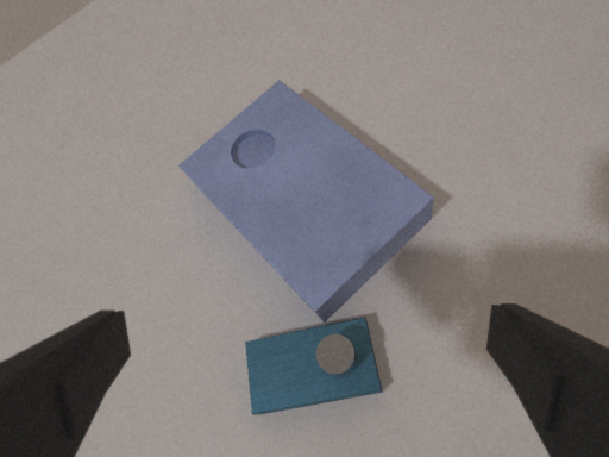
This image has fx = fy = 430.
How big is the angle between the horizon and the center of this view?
~63°

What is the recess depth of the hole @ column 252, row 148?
~0.2 inches

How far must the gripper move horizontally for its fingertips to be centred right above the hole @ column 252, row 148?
~5.5 inches

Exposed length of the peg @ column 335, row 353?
~0.6 inches

